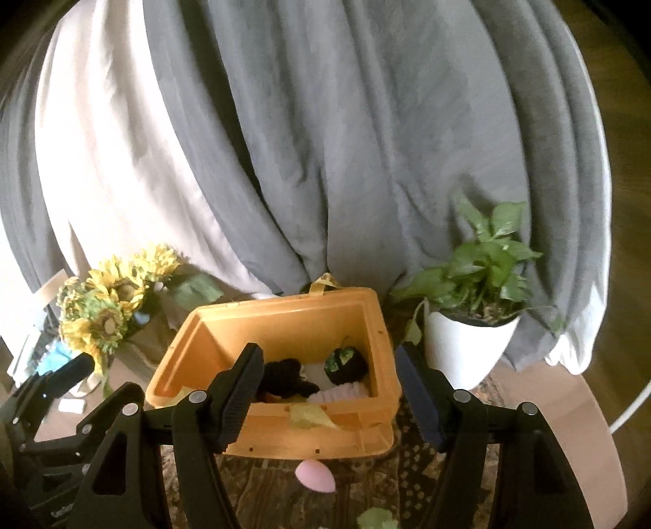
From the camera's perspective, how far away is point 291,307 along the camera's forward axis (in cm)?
36.0

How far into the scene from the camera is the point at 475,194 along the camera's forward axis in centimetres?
27.7

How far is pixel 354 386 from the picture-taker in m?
0.325

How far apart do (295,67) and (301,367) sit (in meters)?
0.476

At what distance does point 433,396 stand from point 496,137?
0.308 metres

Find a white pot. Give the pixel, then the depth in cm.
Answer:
(464, 346), 26.2 cm

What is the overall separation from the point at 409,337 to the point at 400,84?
1.167 ft

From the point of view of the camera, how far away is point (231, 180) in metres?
0.320

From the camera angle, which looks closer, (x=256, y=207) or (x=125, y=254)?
(x=256, y=207)

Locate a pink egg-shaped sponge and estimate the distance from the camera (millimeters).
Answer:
(315, 476), 231 millimeters

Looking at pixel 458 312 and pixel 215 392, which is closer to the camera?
pixel 215 392

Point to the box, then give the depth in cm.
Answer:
[285,313], 36.2 cm

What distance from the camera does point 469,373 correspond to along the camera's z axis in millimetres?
293

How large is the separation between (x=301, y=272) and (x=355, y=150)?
229mm

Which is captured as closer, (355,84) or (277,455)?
(355,84)

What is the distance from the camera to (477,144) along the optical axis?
0.781 feet

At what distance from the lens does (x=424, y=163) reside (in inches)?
12.47

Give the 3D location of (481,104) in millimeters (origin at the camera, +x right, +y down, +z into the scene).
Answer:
(182, -210, 203)

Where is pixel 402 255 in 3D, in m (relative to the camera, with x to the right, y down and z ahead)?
(0.124, -0.041, 0.413)

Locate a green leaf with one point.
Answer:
(376, 519)

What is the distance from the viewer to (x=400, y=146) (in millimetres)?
342

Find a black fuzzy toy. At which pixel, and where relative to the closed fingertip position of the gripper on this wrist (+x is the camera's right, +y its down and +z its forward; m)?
(285, 377), offset (-0.065, 0.106, 0.217)

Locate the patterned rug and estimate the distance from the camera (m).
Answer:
(261, 488), 0.236 m
